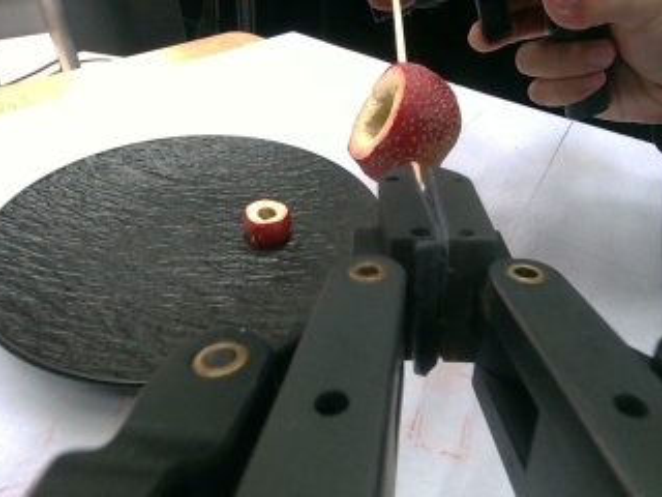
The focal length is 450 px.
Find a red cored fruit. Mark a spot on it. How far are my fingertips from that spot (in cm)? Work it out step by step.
Where the fingertips would meet: pixel (410, 229), depth ≈ 10.8 cm
Red cored fruit: pixel (267, 222), depth ≈ 25.7 cm
Ahead = object depth - fingertip depth = 25.7 - 10.8 = 14.9 cm
Right of the fingertips ≈ -7.5 cm
Down from the fingertips ≈ -1.0 cm
Distance = √(ahead² + right² + down²) = √(14.9² + (-7.5)² + (-1.0)²) = 16.7 cm
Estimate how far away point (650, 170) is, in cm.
43.8
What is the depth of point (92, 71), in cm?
44.5
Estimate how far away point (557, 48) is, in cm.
23.4
